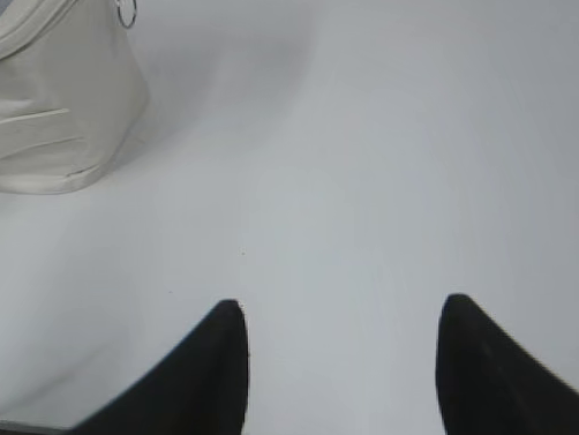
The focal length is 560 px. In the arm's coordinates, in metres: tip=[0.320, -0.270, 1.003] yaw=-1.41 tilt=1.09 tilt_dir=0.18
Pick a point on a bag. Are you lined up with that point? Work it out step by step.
Bag: pixel (49, 98)
Going straight down, the gripper lands: below the image
Gap right in the image ≈ -0.186 m
Gap up in the image ≈ 0.235 m
Image right, in the arm's axes = (cos(yaw), sin(yaw)) = (cos(-1.41), sin(-1.41)) = (0.160, -0.987)
Image up, in the arm's axes = (-sin(yaw), cos(yaw)) = (0.987, 0.160)
Move = gap right × image right + gap up × image up = -0.186 × (0.160, -0.987) + 0.235 × (0.987, 0.160) = (0.202, 0.221) m
Target = tip + move = (0.320, -0.270) + (0.202, 0.221) = (0.522, -0.049) m
Length of the move = √(0.202² + 0.221²) = 0.299 m
Lined up (within 0.02 m)? 0.299 ≥ 0.02, so no
